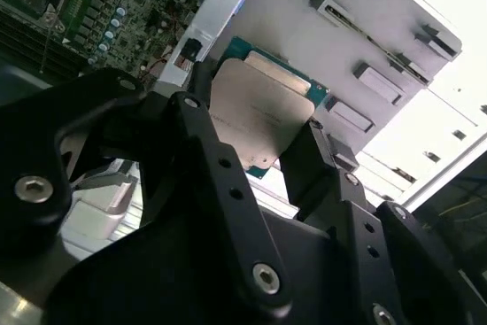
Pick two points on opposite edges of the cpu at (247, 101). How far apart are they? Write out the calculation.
Real size ≈ 4.2 cm
Edges: (214, 75), (294, 137)
Size in pixels = √((294 − 214)² + (137 − 75)²) = 101 px
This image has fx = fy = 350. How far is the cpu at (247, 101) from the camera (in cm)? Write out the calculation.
Distance from the camera = focal length × real size / size in pixels = 350 × 4.2 / 101 = 14.6 cm
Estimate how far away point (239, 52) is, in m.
0.134
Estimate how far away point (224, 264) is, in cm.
6.2
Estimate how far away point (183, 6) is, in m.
0.333
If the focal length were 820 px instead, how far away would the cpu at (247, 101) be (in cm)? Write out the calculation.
Distance from the camera = focal length × real size / size in pixels = 820 × 4.2 / 101 = 34.1 cm
